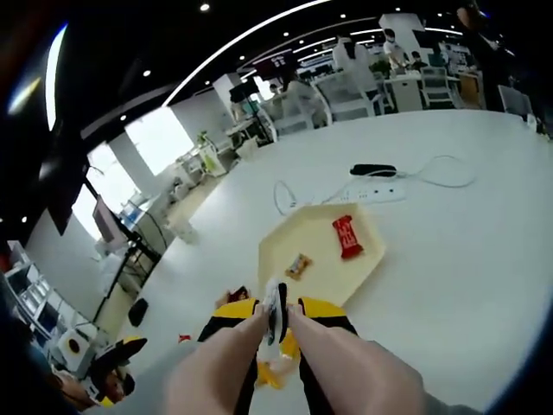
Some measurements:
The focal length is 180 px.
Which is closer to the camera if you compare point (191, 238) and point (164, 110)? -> Point (191, 238)
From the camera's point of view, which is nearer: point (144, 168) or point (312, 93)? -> Point (312, 93)
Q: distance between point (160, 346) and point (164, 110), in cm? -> 596.5 centimetres
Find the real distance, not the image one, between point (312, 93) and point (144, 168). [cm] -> 438.3 centimetres
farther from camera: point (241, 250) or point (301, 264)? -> Point (241, 250)
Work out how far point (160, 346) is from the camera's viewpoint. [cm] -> 26.5 centimetres
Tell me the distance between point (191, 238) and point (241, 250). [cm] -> 25.7 centimetres
